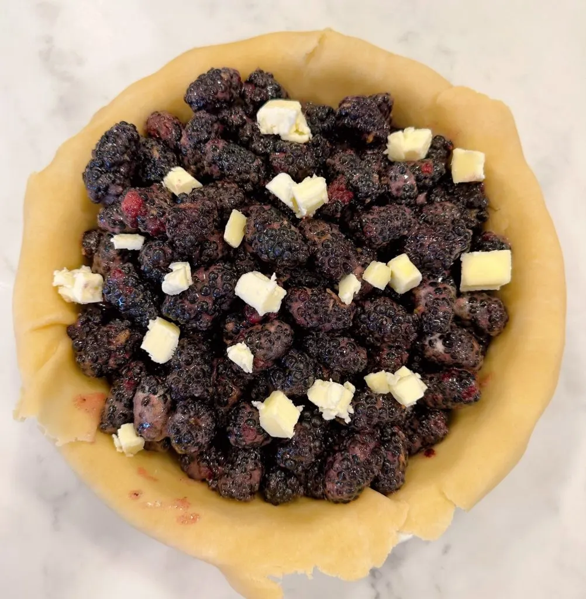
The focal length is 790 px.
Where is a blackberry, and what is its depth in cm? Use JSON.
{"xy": [111, 164], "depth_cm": 34.8}
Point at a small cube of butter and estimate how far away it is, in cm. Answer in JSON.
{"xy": [259, 292], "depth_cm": 32.8}
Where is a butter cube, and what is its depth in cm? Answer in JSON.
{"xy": [283, 120], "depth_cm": 35.4}
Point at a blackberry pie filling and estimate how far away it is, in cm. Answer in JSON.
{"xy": [283, 291], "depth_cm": 33.5}
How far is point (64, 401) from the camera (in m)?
0.338
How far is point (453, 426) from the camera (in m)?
0.361
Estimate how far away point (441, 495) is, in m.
0.336
